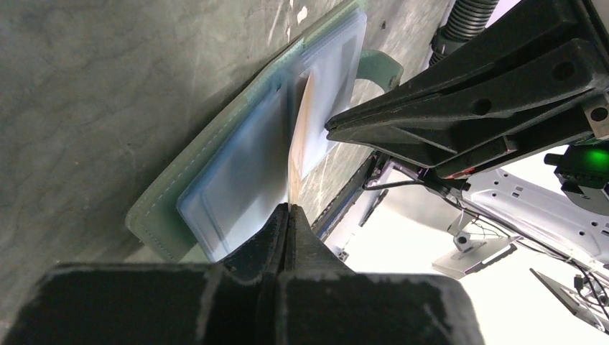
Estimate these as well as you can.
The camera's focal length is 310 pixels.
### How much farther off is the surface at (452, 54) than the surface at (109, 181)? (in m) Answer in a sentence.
The surface at (452, 54) is farther from the camera than the surface at (109, 181) by 0.070m.

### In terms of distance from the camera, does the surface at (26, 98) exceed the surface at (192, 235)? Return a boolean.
False

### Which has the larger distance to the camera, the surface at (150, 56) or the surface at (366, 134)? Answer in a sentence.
Comparing the surface at (150, 56) with the surface at (366, 134), the object at greater depth is the surface at (366, 134).

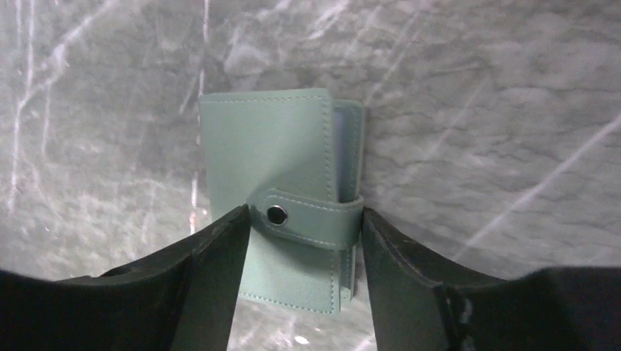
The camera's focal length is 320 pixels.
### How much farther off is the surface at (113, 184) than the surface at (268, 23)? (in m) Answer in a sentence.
The surface at (113, 184) is farther from the camera than the surface at (268, 23) by 0.070m.

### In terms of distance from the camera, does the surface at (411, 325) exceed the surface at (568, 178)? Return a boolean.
False

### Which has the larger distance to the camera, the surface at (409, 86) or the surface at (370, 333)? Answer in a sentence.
Comparing the surface at (409, 86) with the surface at (370, 333), the object at greater depth is the surface at (370, 333).

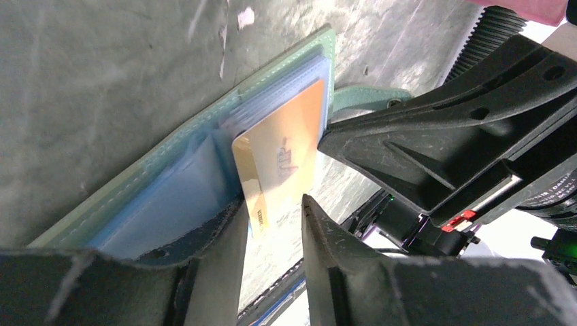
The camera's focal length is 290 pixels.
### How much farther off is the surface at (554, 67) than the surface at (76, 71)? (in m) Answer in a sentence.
The surface at (554, 67) is farther from the camera than the surface at (76, 71) by 0.063m.

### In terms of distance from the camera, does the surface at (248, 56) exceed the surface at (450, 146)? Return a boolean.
False

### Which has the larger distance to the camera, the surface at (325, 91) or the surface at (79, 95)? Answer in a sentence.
Comparing the surface at (325, 91) with the surface at (79, 95), the object at greater depth is the surface at (325, 91).

